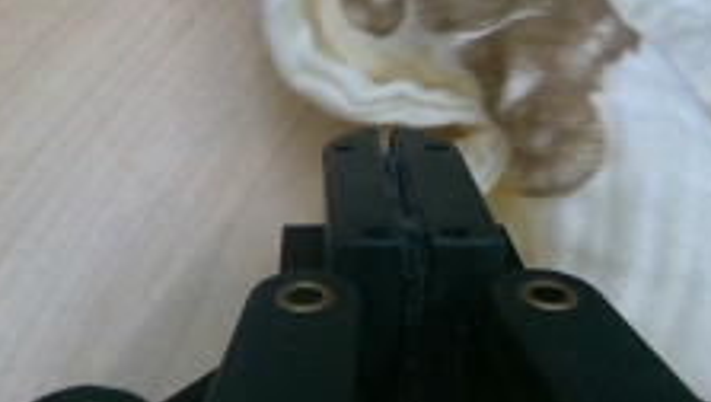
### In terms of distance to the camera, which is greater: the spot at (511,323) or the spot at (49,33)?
The spot at (49,33) is the farther one.

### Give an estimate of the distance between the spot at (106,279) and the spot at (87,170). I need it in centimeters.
That's roughly 2.4 cm.

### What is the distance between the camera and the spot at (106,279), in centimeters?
That's 13.5 cm.

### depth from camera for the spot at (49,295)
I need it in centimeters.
13.2 cm, roughly.

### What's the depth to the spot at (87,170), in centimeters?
Approximately 14.3 cm.

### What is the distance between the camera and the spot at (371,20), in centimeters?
Approximately 12.5 cm.

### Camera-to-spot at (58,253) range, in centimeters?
Estimated at 13.6 cm.

